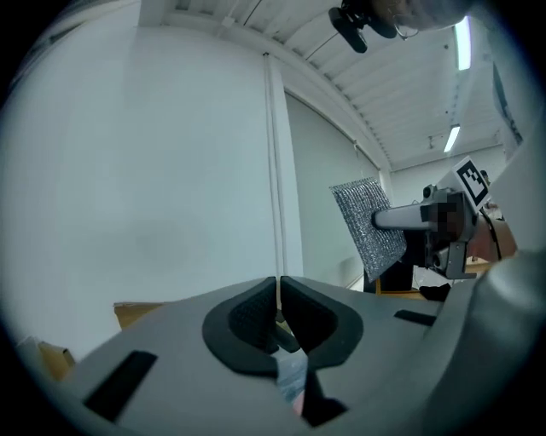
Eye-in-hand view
The spot at (195, 288) and the spot at (262, 122) differ in depth, and the closer of them is the spot at (195, 288).
Of the spot at (186, 117) and the spot at (381, 146), the more remote from the camera is the spot at (381, 146).
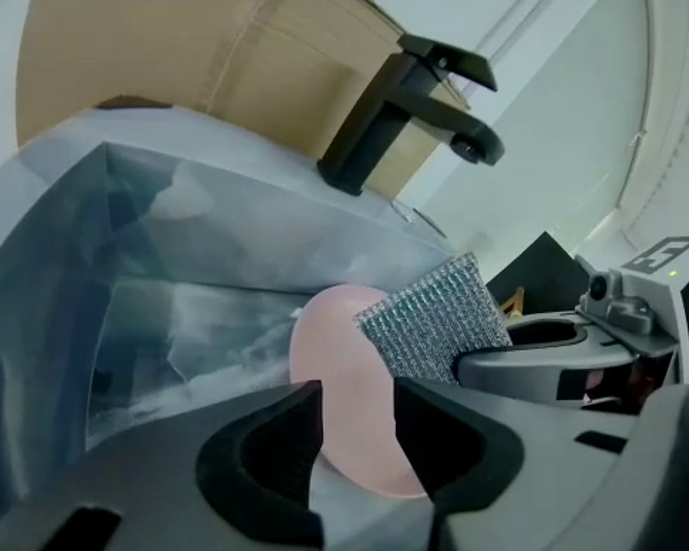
The spot at (437, 400) and the spot at (266, 219) differ in depth, and the closer of them is the spot at (437, 400).
Of the spot at (279, 291) and the spot at (345, 470), the more remote from the camera is the spot at (279, 291).
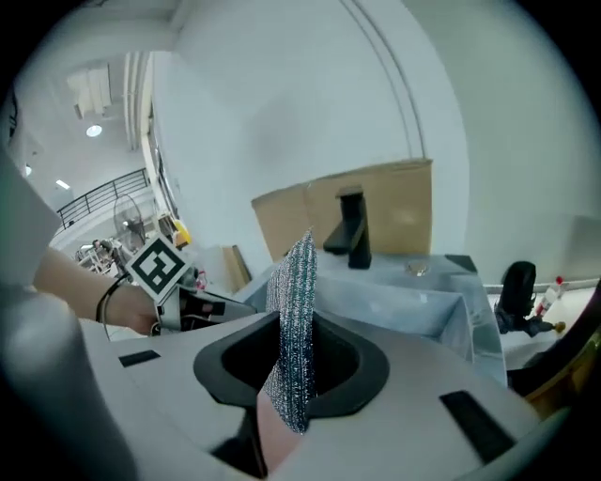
The spot at (372, 273) and the spot at (346, 147) differ in depth, and the closer of them is the spot at (372, 273).
